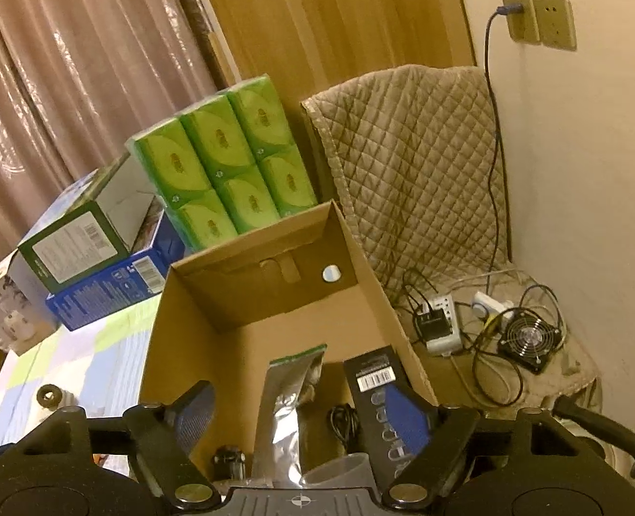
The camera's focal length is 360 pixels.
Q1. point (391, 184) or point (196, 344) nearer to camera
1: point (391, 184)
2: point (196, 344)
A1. 2

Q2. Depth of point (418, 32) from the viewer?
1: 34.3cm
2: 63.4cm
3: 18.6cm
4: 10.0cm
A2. 2

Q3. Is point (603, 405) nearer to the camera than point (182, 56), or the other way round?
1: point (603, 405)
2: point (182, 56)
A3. 1

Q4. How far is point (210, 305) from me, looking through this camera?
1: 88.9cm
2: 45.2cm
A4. 2

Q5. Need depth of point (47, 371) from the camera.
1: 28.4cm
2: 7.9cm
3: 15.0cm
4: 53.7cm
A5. 4

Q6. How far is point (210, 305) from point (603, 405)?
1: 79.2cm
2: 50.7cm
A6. 1

